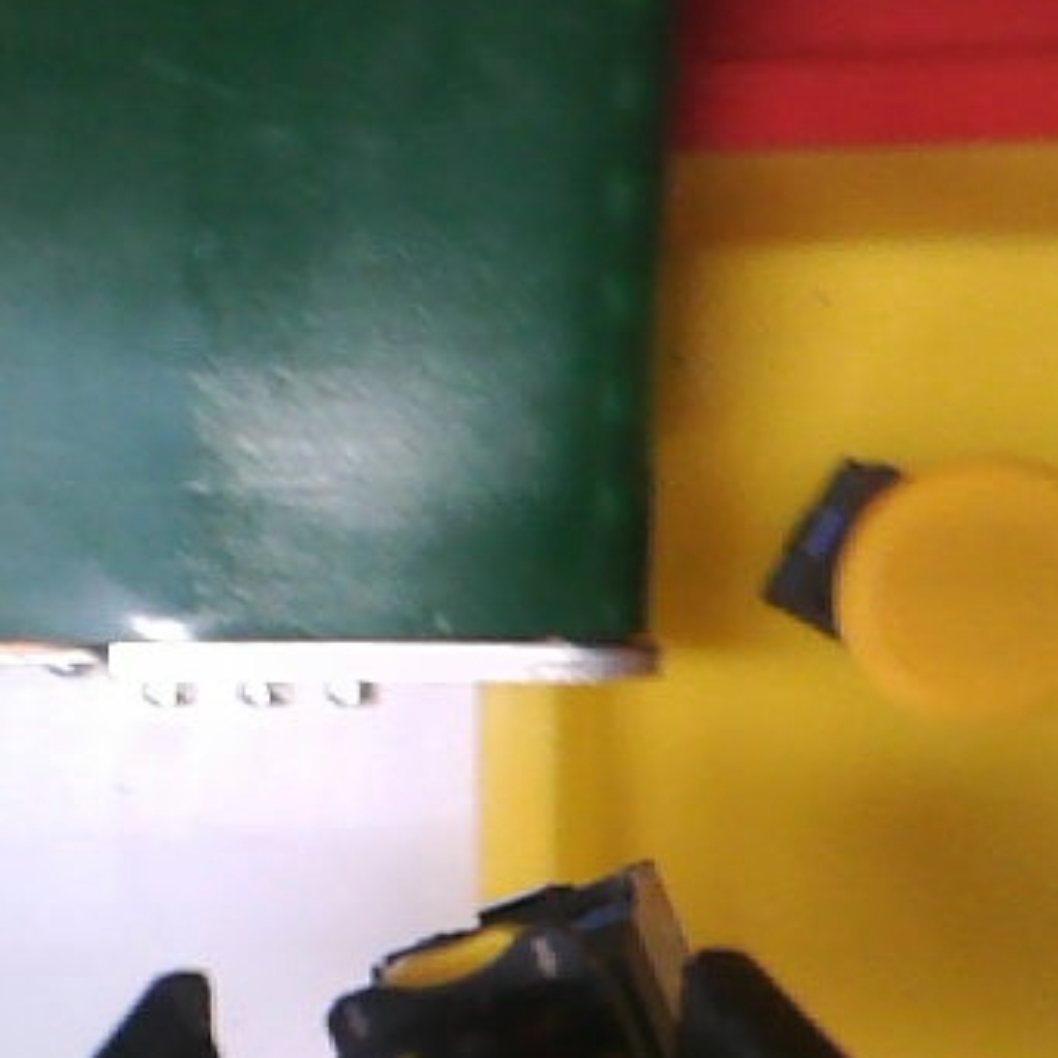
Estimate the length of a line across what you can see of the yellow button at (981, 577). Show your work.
Real span: about 3.4 cm
Edge pixels: (981, 463), (981, 715)
Span in pixels = 715 - 463 = 252 px
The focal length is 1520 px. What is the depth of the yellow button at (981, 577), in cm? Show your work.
Depth = focal length * real span / span in pixels = 1520 * 3.4 / 252 = 20.5 cm
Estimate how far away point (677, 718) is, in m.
0.287
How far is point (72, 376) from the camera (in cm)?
22.4
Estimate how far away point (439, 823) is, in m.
0.295
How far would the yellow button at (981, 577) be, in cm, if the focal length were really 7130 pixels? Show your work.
Depth = focal length * real span / span in pixels = 7130 * 3.4 / 252 = 96.2 cm
